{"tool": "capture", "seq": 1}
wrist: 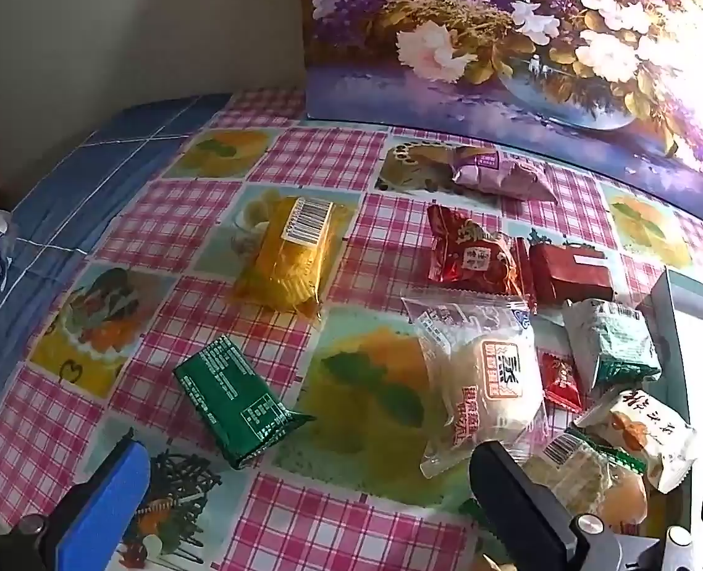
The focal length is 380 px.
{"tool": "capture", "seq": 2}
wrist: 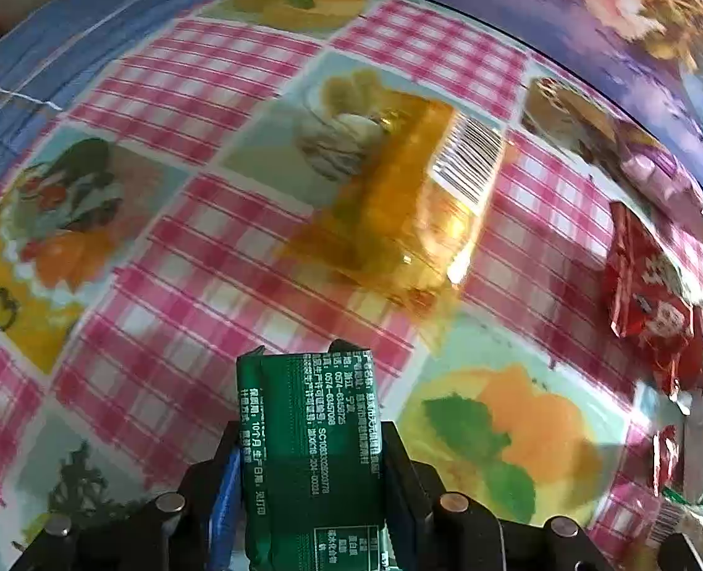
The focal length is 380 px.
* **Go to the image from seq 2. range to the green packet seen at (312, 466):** 0.09 meters
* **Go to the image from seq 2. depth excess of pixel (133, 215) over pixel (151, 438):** 0.03 meters
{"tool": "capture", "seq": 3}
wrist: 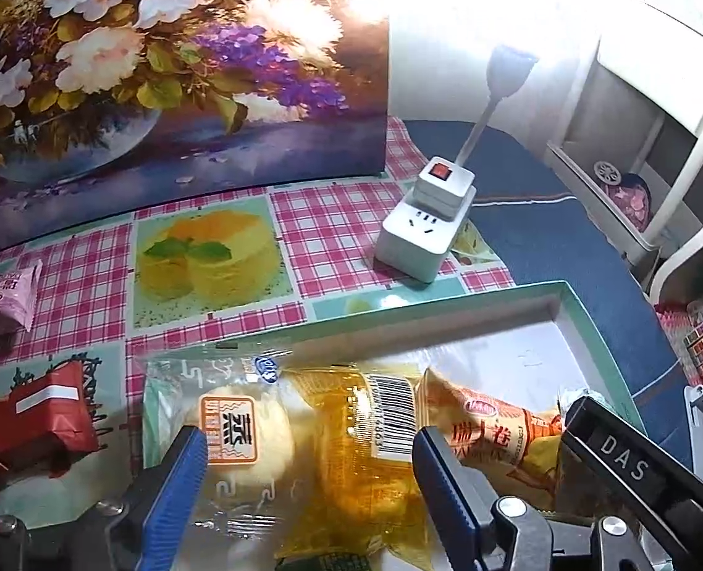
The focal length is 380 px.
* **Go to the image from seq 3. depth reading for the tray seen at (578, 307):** 0.25 meters
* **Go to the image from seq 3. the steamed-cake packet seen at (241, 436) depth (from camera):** 0.15 meters
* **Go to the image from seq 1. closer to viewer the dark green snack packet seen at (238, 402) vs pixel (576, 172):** The dark green snack packet seen at (238, 402)
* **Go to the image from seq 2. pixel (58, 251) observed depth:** 0.14 meters
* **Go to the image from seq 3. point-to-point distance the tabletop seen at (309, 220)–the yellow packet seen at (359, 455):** 0.21 meters
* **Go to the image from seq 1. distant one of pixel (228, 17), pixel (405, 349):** Pixel (228, 17)
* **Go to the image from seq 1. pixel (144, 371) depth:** 0.23 meters
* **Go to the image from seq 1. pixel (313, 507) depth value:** 0.18 meters
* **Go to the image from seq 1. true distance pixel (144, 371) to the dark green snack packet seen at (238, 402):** 0.09 meters
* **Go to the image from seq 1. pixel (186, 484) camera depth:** 0.18 meters
